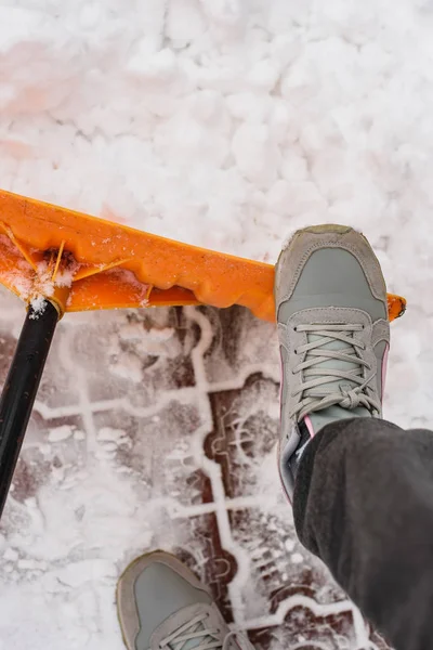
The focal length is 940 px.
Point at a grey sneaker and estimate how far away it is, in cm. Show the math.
Position in the image: (327, 336)
Opposite edges: (290, 496), (340, 225)
Span in pixels = sqrt((340 - 290)**2 + (496 - 225)**2) = 276 px
Actual span ~ 25.5 cm
Distance from the camera = focal length * actual span / span in pixels = 940 * 25.5 / 276 = 86.8 cm
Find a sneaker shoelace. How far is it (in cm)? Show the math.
Position in the image: (329, 375)
Opposite edges: (329, 325), (333, 404)
Span in pixels = sqrt((333 - 329)**2 + (404 - 325)**2) = 79 px
Actual span ~ 7.2 cm
Distance from the camera = focal length * actual span / span in pixels = 940 * 7.2 / 79 = 85.7 cm
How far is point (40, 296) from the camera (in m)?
0.82
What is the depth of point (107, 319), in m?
0.94
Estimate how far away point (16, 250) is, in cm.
84.5
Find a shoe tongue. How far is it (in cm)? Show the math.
Position in the image: (335, 386)
Opposite edges: (325, 325), (336, 418)
Span in pixels = sqrt((336 - 325)**2 + (418 - 325)**2) = 94 px
Actual span ~ 8.4 cm
Distance from the camera = focal length * actual span / span in pixels = 940 * 8.4 / 94 = 84.0 cm
